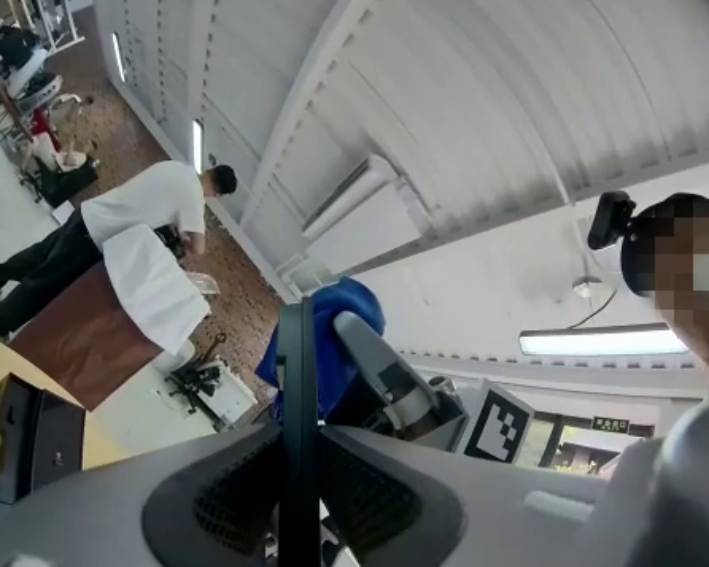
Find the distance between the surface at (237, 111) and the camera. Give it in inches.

Maybe 102.8 in.

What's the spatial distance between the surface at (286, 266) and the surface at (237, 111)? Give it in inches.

It's about 96.9 in.

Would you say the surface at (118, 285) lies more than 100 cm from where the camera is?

No

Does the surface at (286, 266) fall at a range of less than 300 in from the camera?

Yes

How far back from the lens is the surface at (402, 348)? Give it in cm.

The surface at (402, 348) sits about 374.8 cm away.

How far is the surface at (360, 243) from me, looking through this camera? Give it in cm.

I'd estimate 245.4 cm.

